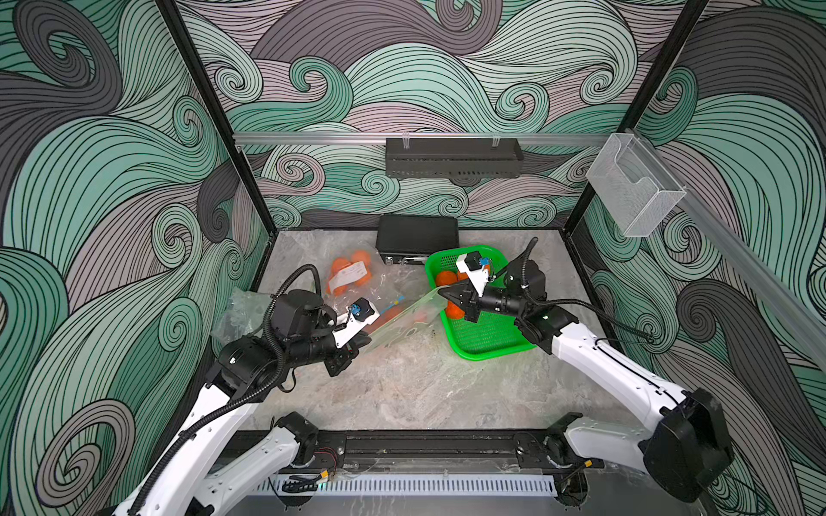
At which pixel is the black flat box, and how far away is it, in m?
(394, 234), 1.146 m
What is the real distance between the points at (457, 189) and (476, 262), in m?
0.585
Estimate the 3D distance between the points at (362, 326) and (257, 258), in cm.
80.0
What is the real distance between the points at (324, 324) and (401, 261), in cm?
52.1
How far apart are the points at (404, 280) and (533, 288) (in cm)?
56.4
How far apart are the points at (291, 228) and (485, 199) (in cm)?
77.1
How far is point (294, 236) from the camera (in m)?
1.216
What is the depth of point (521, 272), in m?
0.566
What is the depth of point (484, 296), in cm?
65.8
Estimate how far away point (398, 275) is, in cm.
109.6
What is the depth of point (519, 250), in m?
1.161
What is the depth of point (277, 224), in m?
1.264
